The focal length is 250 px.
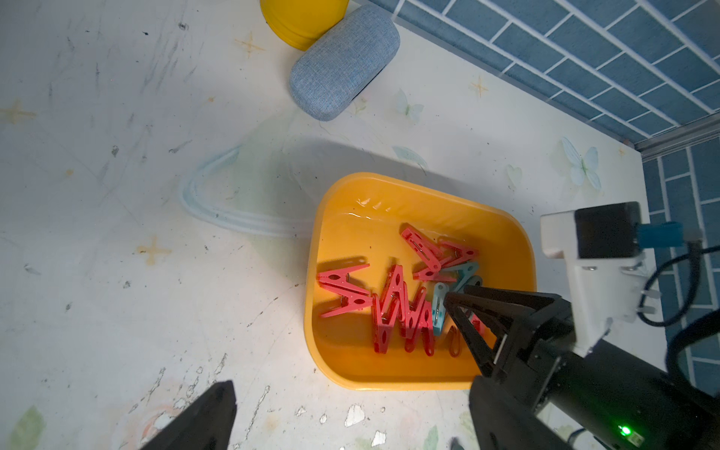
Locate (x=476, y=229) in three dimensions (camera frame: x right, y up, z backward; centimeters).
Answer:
(14.8, 1.0, -30.2)

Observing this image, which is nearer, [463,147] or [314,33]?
[314,33]

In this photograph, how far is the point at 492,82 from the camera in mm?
402

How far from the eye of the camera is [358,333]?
0.860 ft

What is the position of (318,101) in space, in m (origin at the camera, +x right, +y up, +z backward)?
(-0.034, 0.129, -0.254)

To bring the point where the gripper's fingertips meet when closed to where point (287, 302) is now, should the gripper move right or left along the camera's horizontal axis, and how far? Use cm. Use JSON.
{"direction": "left", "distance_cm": 6.3}

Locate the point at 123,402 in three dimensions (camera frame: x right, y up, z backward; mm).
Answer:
(-175, -116, -191)

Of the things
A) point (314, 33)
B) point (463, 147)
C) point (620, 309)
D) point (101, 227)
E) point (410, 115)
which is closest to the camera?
point (620, 309)

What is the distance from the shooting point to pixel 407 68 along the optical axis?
1.128 ft

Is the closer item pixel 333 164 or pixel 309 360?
pixel 309 360

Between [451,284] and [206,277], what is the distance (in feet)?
0.86

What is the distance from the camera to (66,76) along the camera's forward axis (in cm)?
20.9

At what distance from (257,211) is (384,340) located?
0.582 ft

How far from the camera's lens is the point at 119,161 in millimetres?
213

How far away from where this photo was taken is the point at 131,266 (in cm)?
20.5

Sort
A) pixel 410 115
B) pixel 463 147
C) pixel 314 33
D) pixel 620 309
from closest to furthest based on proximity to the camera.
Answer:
pixel 620 309 < pixel 314 33 < pixel 410 115 < pixel 463 147

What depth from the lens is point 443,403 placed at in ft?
0.94

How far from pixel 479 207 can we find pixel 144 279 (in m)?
0.32

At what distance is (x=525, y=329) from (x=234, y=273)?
0.23m

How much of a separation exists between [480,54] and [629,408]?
1.511 feet

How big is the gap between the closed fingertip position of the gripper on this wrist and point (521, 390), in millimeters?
130

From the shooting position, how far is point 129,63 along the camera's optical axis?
226 millimetres

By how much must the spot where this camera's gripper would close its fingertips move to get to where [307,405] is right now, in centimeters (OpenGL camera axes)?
(-4.2, -9.5, -14.1)

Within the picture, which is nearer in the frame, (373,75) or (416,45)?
(373,75)

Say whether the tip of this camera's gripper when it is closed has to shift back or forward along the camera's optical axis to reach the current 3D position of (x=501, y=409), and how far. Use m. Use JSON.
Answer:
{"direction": "back", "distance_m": 0.022}

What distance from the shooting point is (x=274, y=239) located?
24.7cm

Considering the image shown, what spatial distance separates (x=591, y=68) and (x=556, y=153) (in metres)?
0.13
